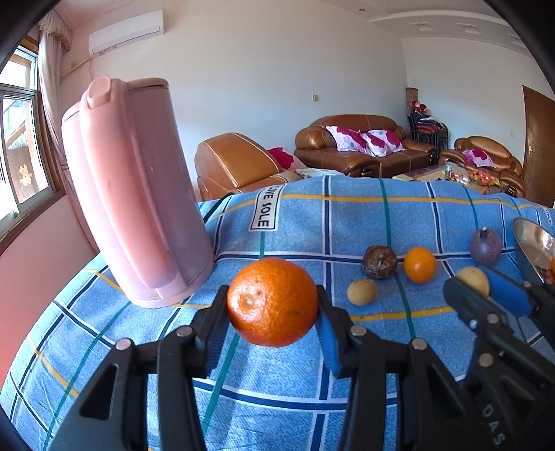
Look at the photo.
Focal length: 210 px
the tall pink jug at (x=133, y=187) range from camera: 0.3 feet
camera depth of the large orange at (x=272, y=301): 0.3 feet
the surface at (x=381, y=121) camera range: 8.4 feet
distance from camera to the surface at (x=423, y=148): 7.9 feet
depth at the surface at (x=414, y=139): 9.7 feet
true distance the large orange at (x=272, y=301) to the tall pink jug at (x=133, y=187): 0.3 feet
